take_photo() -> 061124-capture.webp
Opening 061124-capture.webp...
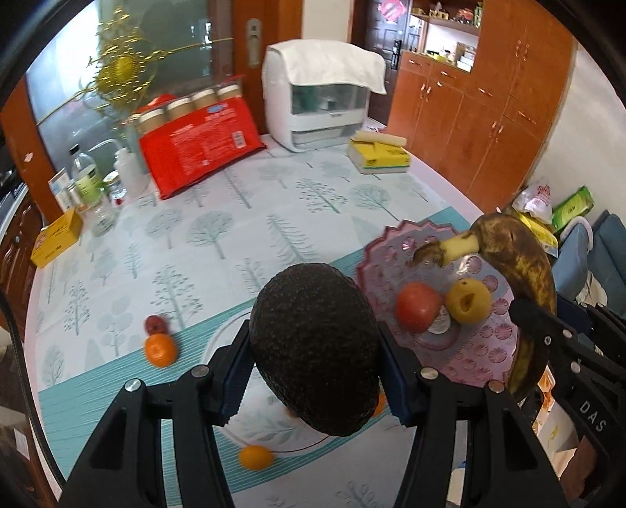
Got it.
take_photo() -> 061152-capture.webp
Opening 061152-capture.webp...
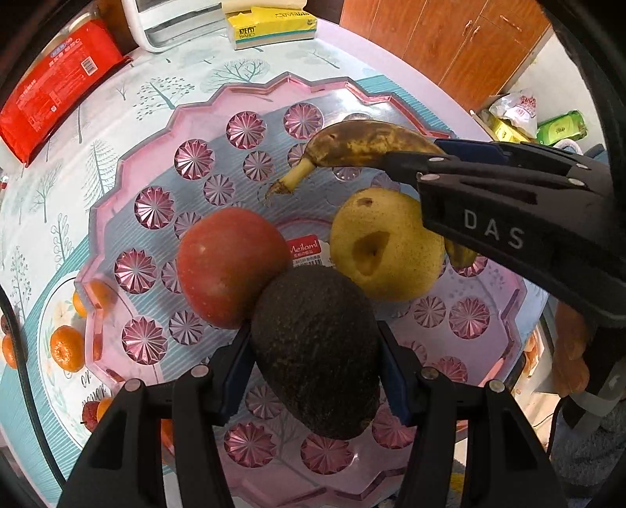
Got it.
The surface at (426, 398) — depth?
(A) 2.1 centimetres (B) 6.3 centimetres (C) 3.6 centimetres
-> B
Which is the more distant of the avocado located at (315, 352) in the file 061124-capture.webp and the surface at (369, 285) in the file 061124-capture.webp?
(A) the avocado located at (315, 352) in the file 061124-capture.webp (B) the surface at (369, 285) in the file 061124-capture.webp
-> B
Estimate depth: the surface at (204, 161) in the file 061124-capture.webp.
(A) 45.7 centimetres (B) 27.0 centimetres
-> A
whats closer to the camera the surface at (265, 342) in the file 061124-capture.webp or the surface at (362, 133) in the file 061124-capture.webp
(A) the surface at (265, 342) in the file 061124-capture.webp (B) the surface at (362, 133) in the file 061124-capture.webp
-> A
